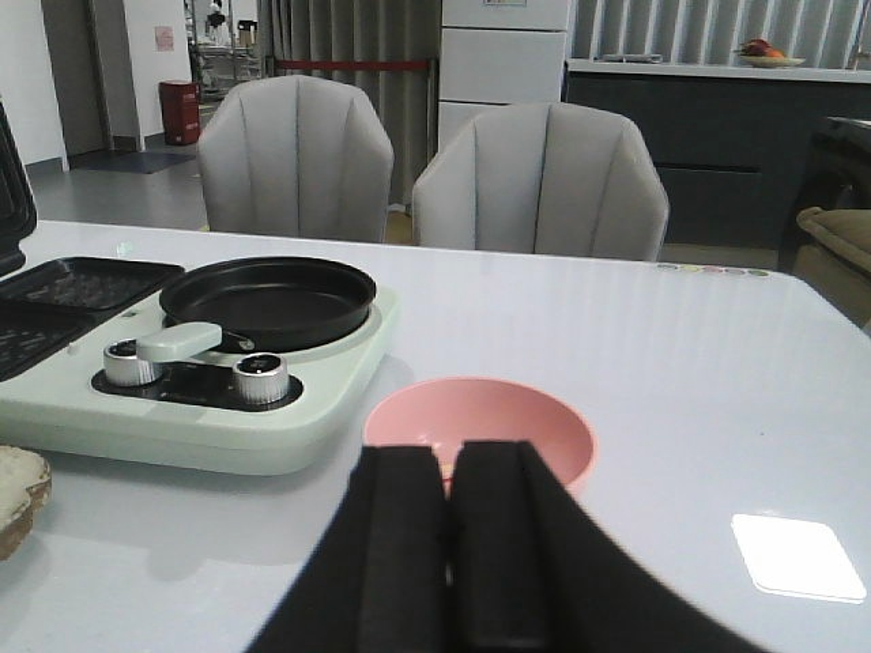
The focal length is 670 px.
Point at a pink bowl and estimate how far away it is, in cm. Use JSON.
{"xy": [440, 414], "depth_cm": 42.9}
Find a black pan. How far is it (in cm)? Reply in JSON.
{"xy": [282, 302], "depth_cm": 56.4}
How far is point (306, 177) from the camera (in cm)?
179.9
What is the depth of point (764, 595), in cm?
35.5
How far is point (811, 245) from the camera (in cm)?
153.9
